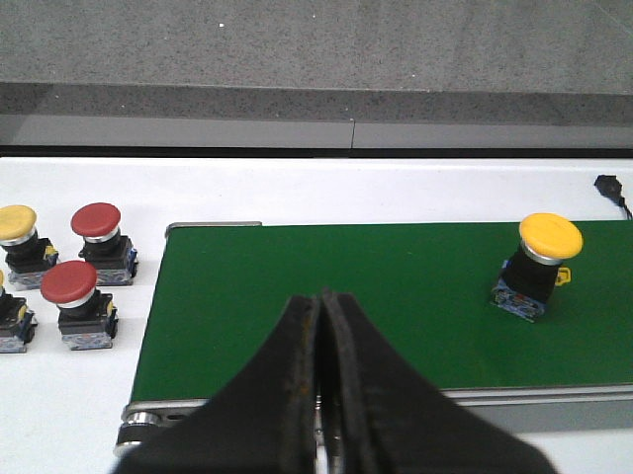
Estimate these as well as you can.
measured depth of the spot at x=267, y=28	25 in
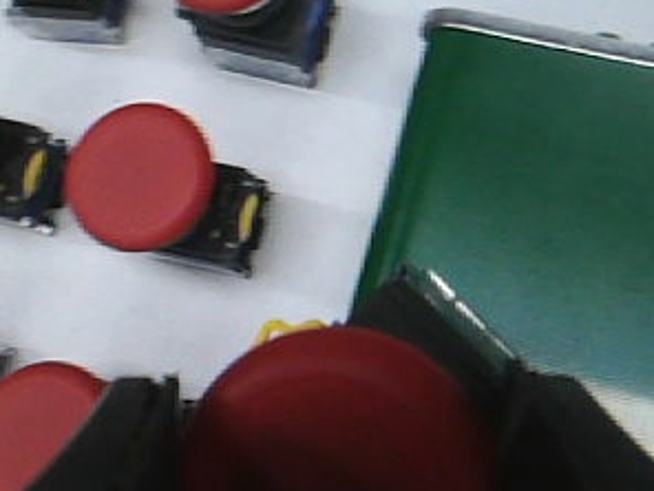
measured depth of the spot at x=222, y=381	5 in
